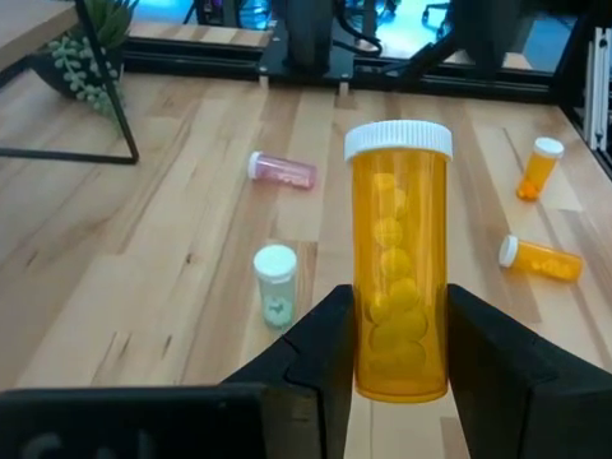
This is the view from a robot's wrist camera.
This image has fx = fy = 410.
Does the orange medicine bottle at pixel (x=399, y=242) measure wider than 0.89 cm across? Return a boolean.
true
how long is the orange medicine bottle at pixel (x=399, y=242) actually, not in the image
6.2 cm
